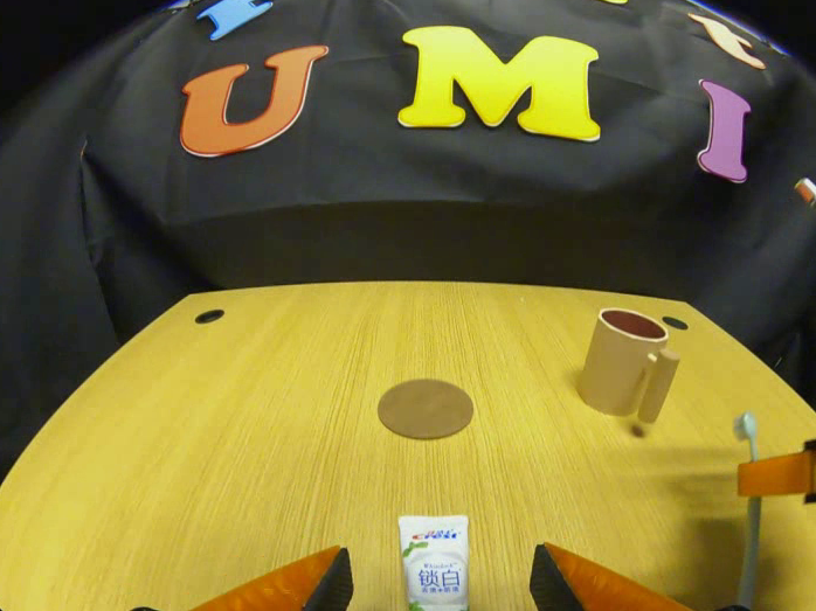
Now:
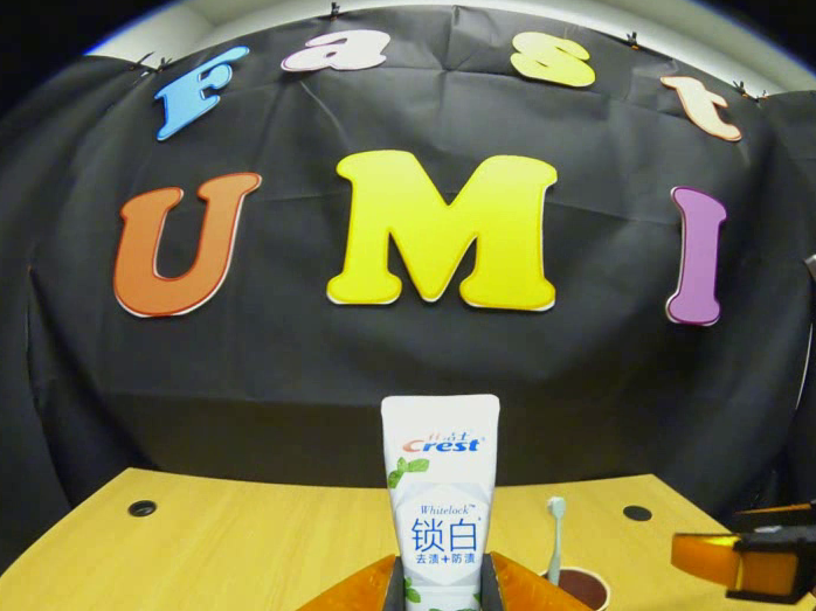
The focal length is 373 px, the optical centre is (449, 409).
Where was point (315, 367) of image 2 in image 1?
[387, 175]
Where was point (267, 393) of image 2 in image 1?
[340, 199]
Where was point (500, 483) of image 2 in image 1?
[554, 283]
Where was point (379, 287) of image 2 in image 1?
[446, 114]
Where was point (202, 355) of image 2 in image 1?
[278, 175]
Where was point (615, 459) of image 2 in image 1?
[656, 274]
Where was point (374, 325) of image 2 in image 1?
[441, 141]
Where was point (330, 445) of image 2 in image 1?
[397, 240]
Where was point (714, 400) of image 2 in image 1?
[741, 248]
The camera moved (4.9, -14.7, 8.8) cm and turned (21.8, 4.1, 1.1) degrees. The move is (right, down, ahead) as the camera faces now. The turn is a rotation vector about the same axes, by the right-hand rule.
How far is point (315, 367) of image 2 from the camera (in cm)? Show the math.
Match in image 1: (387, 175)
Lens distortion: too large to triangulate
Depth: about 51.7 cm
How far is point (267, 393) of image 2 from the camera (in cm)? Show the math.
Match in image 1: (340, 199)
Lens distortion: too large to triangulate
Depth: about 51.5 cm
